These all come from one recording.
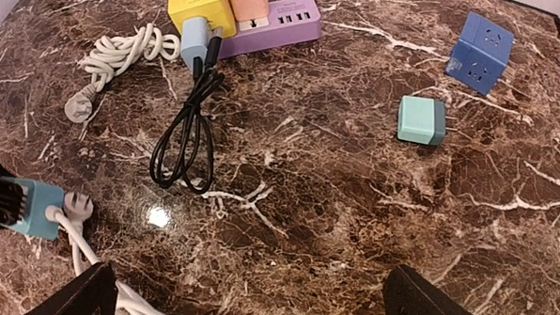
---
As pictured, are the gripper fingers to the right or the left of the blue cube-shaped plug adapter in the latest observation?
right
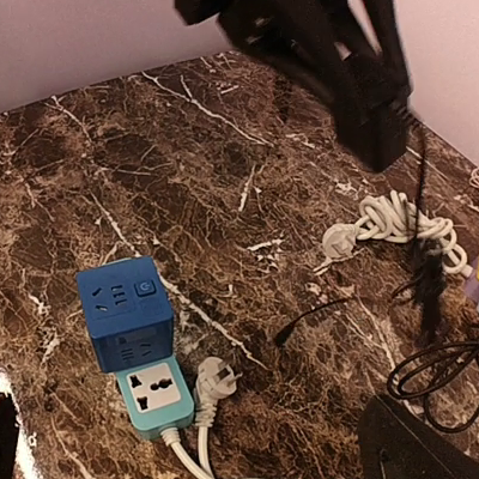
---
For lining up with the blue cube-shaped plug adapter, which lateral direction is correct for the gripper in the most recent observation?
left
